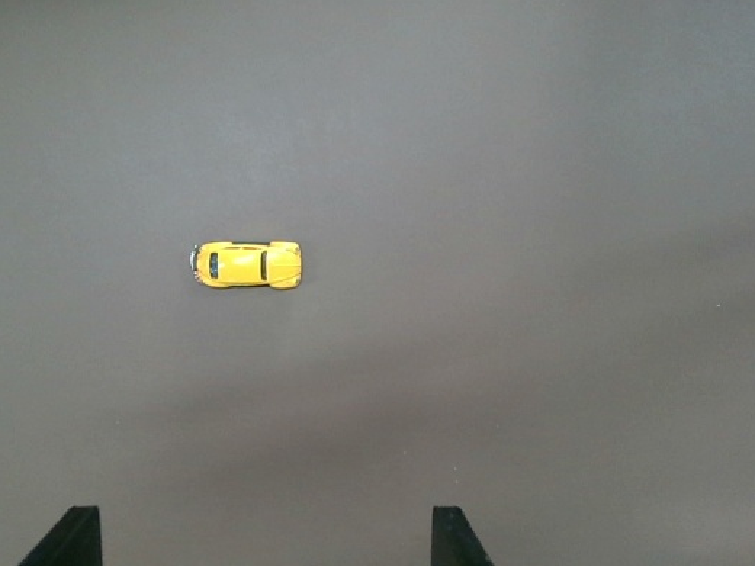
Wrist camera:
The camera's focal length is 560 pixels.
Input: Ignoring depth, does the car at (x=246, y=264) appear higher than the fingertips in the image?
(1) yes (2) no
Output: 1
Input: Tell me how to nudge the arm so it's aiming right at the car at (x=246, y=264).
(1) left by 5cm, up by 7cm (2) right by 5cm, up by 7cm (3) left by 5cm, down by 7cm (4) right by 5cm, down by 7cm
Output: 1
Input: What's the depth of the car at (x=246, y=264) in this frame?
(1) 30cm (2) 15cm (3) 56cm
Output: 3
